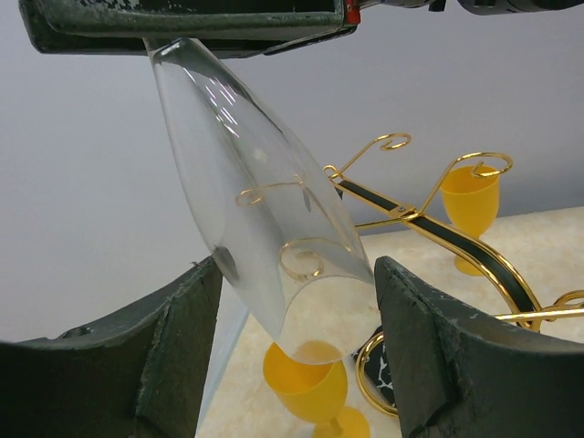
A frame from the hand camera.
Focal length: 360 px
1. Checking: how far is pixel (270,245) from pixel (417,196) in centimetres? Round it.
approx. 70cm
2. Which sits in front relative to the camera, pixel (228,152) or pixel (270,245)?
pixel (228,152)
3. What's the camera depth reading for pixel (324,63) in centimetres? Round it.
approx. 66cm
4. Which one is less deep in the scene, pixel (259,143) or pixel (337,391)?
pixel (259,143)
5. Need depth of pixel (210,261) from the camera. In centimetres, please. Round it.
approx. 14cm
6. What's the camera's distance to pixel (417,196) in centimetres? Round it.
approx. 77cm
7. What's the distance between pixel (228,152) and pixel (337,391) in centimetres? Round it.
approx. 33cm
